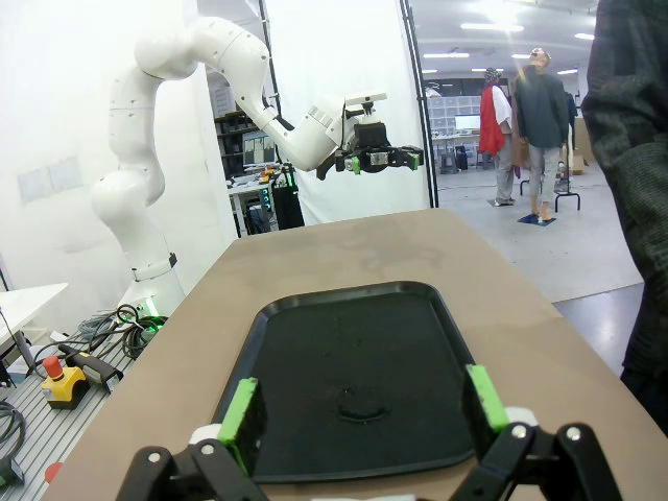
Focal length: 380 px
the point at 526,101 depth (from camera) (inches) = 123.0
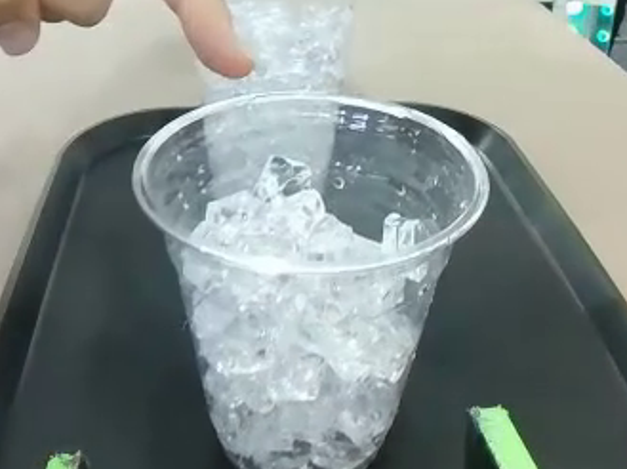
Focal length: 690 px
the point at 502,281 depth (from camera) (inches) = 12.3
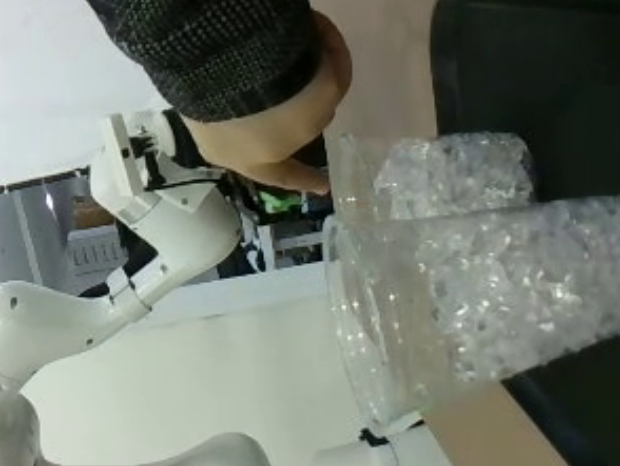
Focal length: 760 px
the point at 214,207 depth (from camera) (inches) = 29.0
